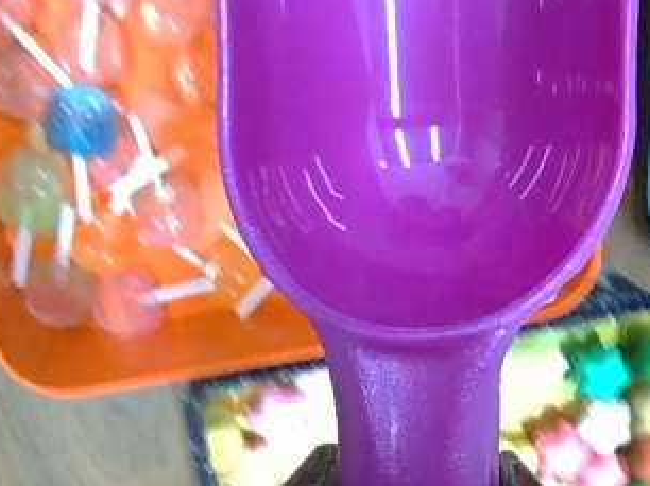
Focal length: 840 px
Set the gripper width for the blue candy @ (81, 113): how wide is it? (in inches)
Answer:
0.8 in
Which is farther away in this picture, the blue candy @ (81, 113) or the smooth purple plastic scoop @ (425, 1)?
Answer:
the blue candy
